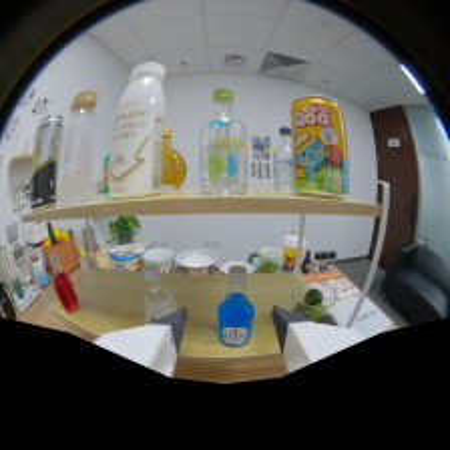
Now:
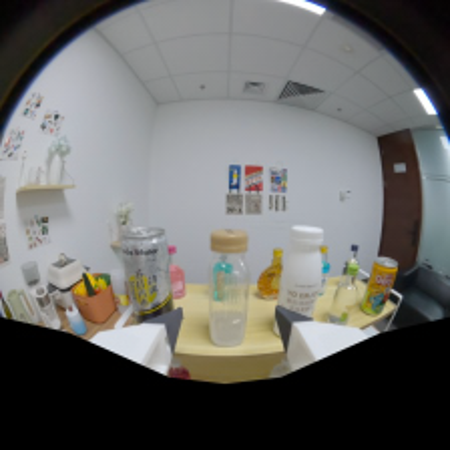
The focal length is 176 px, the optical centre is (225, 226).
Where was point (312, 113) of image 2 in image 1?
[297, 85]
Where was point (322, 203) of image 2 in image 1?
hidden
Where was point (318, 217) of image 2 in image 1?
hidden
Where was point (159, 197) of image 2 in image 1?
hidden
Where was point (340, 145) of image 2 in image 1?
hidden
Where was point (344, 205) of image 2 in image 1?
hidden
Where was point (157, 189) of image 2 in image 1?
hidden
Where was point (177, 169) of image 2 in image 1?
hidden
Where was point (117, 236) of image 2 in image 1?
hidden
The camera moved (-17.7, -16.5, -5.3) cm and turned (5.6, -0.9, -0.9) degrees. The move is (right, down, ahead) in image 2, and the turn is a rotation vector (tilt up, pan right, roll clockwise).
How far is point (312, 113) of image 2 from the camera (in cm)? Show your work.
Same point in image 1: (297, 85)
Lens distortion: too large to triangulate
Depth by eye ~ 183.0 cm
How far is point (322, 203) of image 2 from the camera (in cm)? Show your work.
Same point in image 1: hidden, so can't triangulate
Depth by eye ~ 201.0 cm
